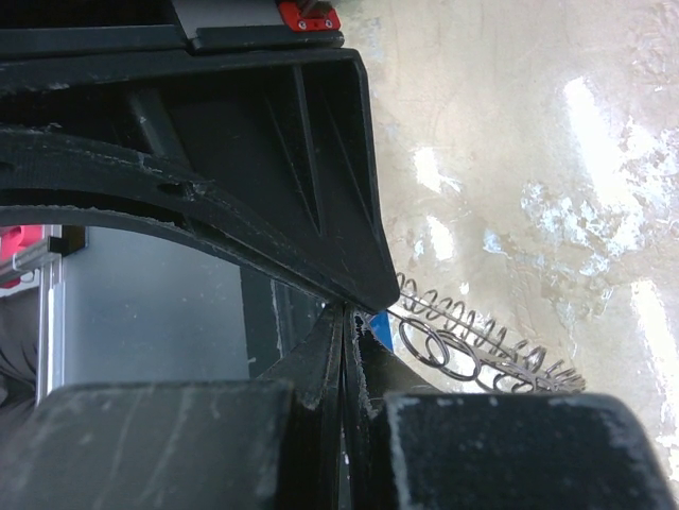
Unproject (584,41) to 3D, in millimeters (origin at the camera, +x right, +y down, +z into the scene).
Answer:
(205, -191, 359)

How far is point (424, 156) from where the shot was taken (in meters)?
0.418

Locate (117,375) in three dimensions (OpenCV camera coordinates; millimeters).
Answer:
(-334, 165, 599)

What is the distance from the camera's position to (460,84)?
41.0 centimetres

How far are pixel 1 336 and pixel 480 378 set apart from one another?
3.089ft

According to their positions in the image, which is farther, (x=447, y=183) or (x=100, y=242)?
(x=100, y=242)

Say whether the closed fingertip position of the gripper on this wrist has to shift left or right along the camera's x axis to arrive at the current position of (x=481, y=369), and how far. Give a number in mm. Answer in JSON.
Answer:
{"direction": "right", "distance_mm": 117}

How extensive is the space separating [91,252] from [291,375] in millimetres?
720

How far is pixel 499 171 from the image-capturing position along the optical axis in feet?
1.245

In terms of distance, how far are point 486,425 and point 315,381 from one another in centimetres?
5.1

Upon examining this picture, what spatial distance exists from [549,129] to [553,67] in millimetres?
58

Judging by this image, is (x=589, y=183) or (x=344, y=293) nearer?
(x=344, y=293)

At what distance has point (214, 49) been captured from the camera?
0.294 feet

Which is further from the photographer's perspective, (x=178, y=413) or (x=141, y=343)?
(x=141, y=343)

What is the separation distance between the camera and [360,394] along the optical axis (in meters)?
0.073

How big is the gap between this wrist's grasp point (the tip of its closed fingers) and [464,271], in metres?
0.257

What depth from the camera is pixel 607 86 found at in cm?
34.5

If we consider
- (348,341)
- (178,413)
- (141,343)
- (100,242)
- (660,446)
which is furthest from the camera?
(100,242)

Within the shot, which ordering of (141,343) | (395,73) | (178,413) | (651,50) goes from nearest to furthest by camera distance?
(178,413) → (651,50) → (395,73) → (141,343)

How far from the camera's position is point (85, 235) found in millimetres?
688

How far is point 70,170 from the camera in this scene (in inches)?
3.12

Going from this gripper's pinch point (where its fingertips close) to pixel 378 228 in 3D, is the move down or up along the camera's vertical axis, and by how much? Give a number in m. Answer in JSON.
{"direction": "up", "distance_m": 0.028}

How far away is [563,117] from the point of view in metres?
0.358

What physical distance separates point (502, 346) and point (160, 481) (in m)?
0.363

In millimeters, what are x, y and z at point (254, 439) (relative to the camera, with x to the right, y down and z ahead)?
(-7, 13, 31)

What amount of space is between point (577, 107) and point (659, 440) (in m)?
0.267

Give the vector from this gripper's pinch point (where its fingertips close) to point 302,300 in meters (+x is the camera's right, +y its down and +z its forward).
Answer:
(-0.048, 0.025, 0.312)
